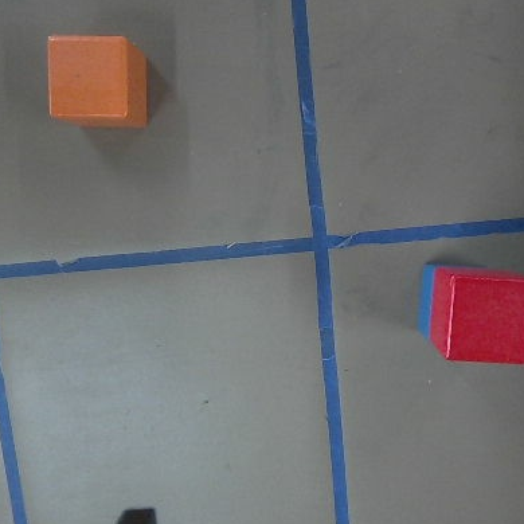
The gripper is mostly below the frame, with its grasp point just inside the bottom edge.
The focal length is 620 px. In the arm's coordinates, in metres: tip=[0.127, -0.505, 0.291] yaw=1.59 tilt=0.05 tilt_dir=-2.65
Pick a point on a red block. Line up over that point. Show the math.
Red block: at (484, 308)
Spot straight below the gripper: (324, 346)
Error right in the image ≈ 0.089 m
Error up in the image ≈ 0.034 m
Image right, in the arm's axes = (cos(yaw), sin(yaw)) = (cos(1.59), sin(1.59)) = (-0.019, 1.000)
Image up, in the arm's axes = (-sin(yaw), cos(yaw)) = (-1.000, -0.019)
Move = error right × image right + error up × image up = 0.089 × (-0.019, 1.000) + 0.034 × (-1.000, -0.019) = (-0.036, 0.088) m
Goal = tip + move = (0.127, -0.505) + (-0.036, 0.088) = (0.091, -0.417) m
Length of the move = √((-0.036)² + 0.088²) = 0.095 m
Already lined up (within 0.02 m)? 0.095 ≥ 0.02, so no
